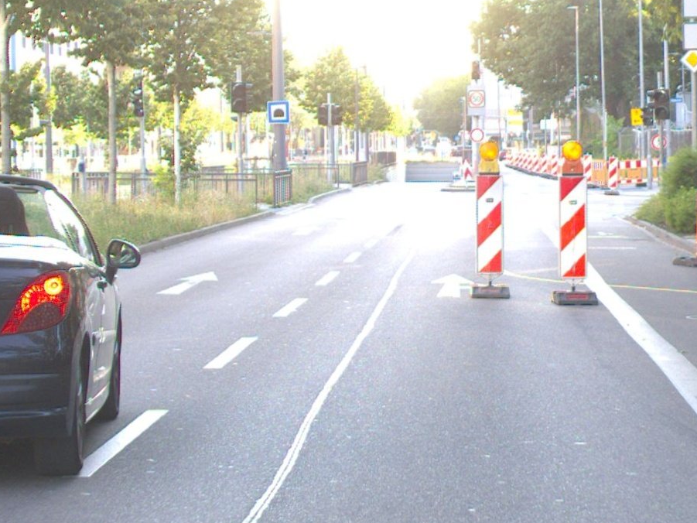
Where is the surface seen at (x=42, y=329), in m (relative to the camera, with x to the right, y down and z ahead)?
(-1.29, 0.28, 11.30)

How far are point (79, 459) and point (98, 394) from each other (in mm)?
491

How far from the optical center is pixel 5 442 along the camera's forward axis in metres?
11.1

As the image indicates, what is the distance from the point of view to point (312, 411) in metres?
15.2

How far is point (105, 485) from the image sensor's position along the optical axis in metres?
11.9

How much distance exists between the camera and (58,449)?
1121 centimetres

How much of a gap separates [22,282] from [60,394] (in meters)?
0.49

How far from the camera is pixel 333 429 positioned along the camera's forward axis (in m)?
14.3

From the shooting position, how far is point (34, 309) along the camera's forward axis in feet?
36.1

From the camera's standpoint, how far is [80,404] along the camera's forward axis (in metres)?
11.2

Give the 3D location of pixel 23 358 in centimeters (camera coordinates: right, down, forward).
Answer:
(-136, 40, 1118)

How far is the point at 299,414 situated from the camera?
594 inches

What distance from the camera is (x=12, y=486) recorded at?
11919mm

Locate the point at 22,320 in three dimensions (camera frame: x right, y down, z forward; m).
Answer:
(-1.37, 0.25, 11.23)
